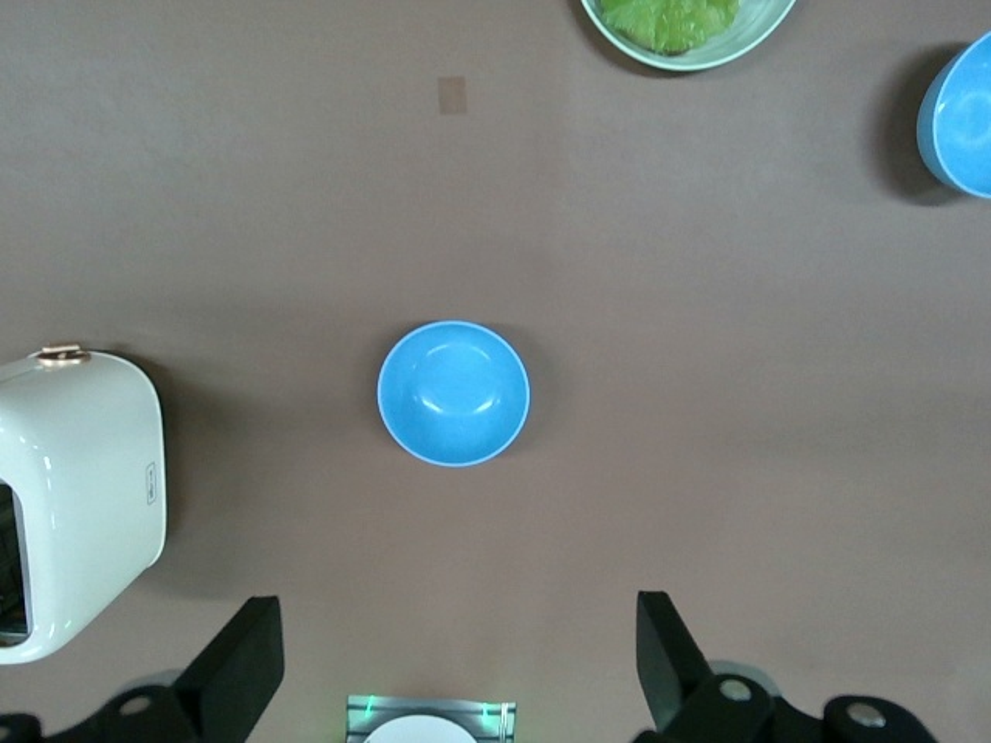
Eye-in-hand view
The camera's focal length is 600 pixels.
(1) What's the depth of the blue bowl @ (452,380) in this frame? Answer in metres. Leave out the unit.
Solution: 0.567
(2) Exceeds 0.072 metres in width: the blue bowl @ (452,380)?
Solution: yes
